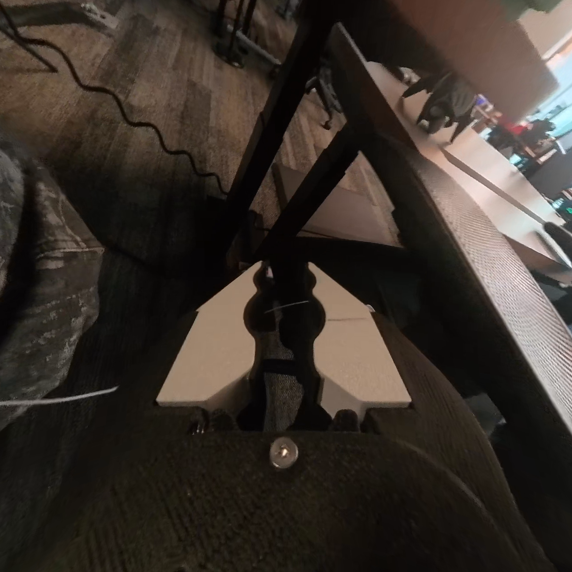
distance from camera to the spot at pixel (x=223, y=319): 9.1 centimetres.
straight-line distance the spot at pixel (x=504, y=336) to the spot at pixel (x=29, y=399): 53.0 centimetres.
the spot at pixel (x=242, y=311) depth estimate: 9.5 centimetres.
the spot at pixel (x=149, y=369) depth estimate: 7.3 centimetres.
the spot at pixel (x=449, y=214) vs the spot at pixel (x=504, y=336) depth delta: 2.9 centimetres.
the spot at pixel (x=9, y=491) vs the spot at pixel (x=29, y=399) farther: The spot at pixel (x=9, y=491).
